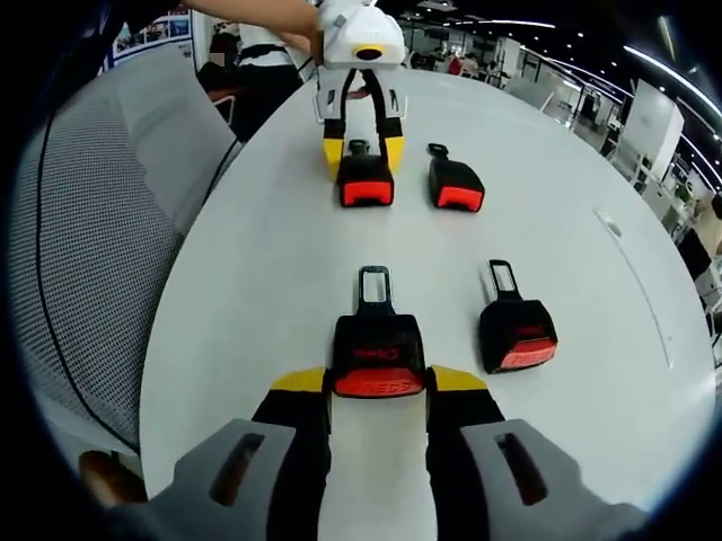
the spot at (561,232) depth beyond the spot at (410,433) (millimeters) = 113
the spot at (551,157) range from camera (millimeters) = 380
far object the spot at (419,285) vs the spot at (300,357) = spot at (419,285)
